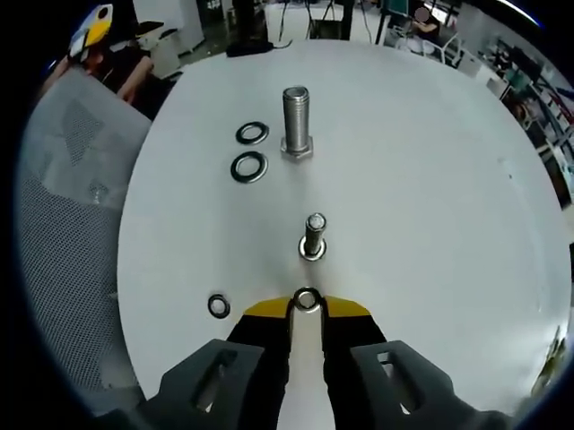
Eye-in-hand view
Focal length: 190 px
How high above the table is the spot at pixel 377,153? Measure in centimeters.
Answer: 0.0 cm.
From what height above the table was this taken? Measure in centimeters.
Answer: 13.9 cm.
